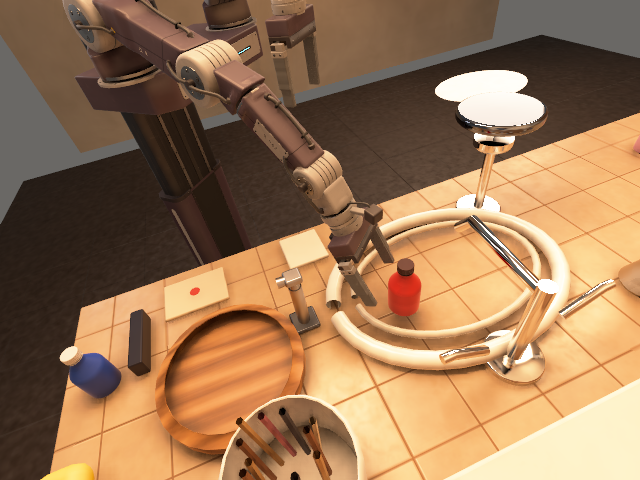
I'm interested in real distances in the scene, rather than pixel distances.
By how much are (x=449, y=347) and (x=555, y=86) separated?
3733mm

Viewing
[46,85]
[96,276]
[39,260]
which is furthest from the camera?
[46,85]

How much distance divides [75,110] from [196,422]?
391.0 centimetres

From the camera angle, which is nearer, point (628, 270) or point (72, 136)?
point (628, 270)

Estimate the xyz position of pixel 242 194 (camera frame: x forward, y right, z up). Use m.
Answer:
(2.722, -0.610, 0.358)

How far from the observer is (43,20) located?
9.714 ft

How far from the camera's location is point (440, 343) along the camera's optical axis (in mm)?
705

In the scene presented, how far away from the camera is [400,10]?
12.916ft

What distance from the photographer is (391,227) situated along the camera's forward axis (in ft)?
3.05

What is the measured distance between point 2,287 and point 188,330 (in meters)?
2.39

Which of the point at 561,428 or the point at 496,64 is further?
the point at 496,64

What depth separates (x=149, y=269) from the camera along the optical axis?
224.3cm

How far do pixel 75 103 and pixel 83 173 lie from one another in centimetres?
71.4

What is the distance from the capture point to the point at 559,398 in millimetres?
604

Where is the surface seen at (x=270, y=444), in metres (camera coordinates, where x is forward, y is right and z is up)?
(0.606, -0.087, -0.359)

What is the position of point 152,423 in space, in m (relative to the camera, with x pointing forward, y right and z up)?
(0.666, -0.323, -0.353)

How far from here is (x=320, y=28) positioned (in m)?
3.76

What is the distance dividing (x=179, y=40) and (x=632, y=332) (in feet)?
3.24

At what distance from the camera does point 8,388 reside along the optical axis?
5.735 feet

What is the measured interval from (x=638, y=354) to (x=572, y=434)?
43.8cm

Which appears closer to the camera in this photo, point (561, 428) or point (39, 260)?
point (561, 428)

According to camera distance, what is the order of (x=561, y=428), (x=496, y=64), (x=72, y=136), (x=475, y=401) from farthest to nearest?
(x=496, y=64) → (x=72, y=136) → (x=475, y=401) → (x=561, y=428)

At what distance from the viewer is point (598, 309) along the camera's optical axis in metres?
0.71
